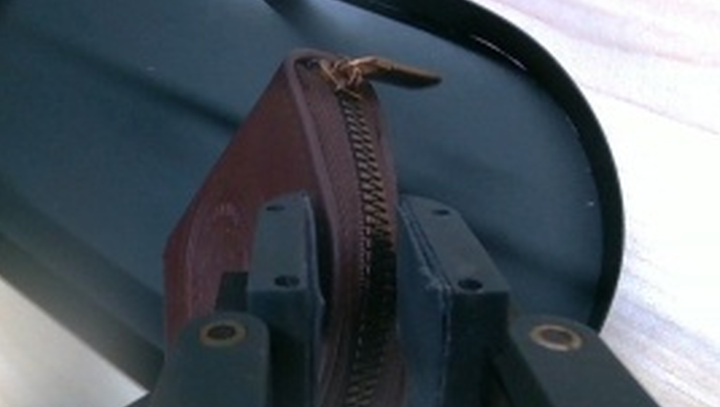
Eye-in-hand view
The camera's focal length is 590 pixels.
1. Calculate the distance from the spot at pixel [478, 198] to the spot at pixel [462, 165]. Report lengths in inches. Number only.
0.5
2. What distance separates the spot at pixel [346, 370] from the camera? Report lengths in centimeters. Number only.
9.9
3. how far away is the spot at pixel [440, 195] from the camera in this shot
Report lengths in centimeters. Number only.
19.3
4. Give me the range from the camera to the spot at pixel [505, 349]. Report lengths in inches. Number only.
3.0
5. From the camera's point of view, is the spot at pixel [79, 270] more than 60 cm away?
nope
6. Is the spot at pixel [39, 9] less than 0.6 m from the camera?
yep
